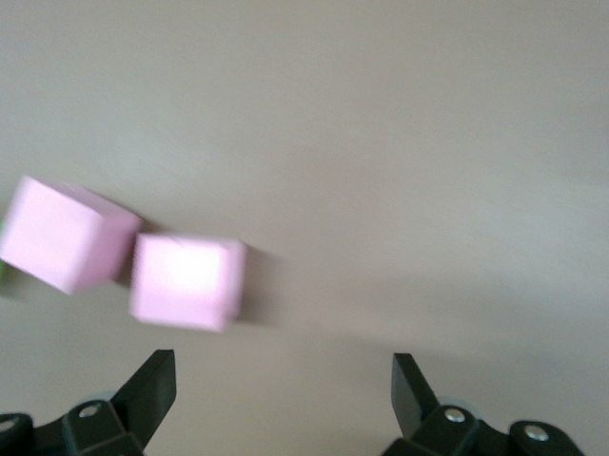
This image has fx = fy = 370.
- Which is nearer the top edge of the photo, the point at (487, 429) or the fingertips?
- The fingertips are nearer the top of the photo than the point at (487, 429).
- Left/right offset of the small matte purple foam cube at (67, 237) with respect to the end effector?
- The off-center distance of the small matte purple foam cube at (67, 237) from the gripper centerline is 6.4 in left.
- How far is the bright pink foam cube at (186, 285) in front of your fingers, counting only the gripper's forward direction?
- The bright pink foam cube at (186, 285) lies ahead of the gripper tips, along the gripper axis, by 3.9 in.
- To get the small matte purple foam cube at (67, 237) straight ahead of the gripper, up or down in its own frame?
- To aim directly at the small matte purple foam cube at (67, 237), the end effector must shift, in its own frame, up.
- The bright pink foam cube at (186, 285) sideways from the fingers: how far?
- To be in line with the bright pink foam cube at (186, 285), the fingertips should slide 3.0 in left.
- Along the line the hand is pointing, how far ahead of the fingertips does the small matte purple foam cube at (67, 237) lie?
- In the gripper's forward direction, the gap from the tips to the small matte purple foam cube at (67, 237) measures 4.1 in.
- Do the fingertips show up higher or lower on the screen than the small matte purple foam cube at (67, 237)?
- The fingertips are lower in the image.
